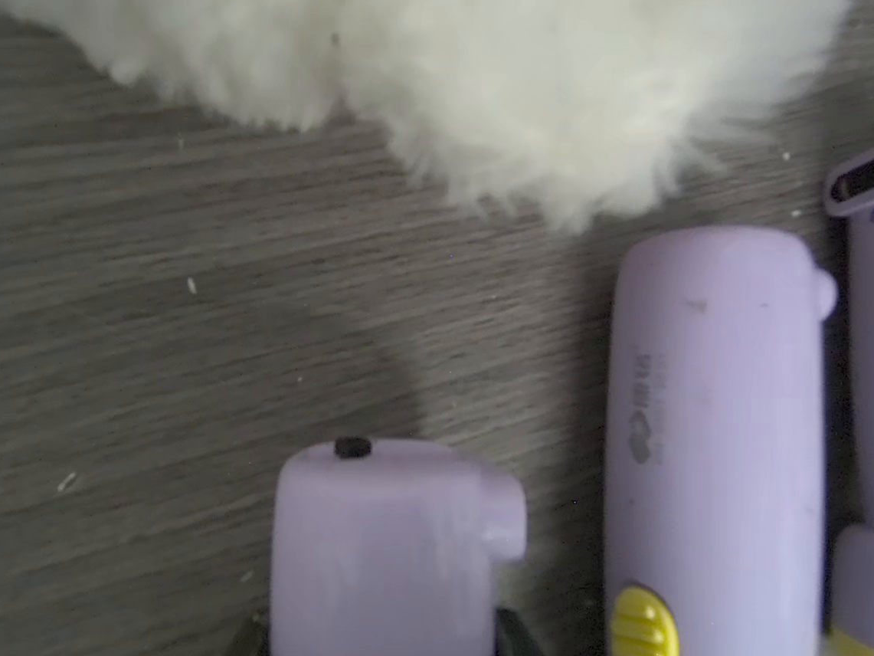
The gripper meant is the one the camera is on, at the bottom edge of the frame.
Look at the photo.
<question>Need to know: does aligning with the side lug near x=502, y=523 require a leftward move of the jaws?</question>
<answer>No.</answer>
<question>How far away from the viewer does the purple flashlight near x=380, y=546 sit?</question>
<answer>Approx. 0.072 meters.</answer>
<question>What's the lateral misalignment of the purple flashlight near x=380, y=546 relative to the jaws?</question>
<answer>Right 0.001 meters.</answer>
